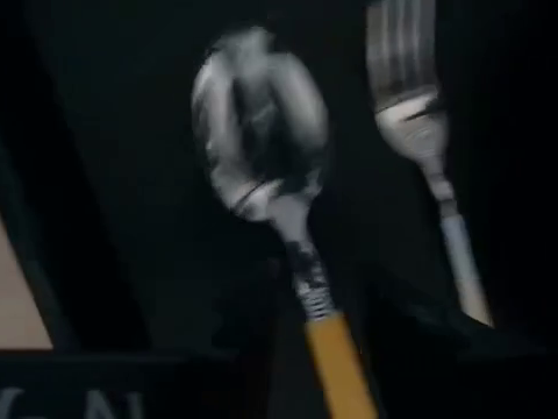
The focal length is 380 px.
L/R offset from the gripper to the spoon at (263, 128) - Left by 1.9 cm.
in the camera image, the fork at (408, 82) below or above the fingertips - Above.
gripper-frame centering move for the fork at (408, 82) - Right by 3.2 cm / up by 5.4 cm.
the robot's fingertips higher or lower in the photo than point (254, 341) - Higher.
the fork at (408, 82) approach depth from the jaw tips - 4.5 cm.
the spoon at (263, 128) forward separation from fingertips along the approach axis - 3.1 cm.
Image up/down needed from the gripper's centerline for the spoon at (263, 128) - Up.
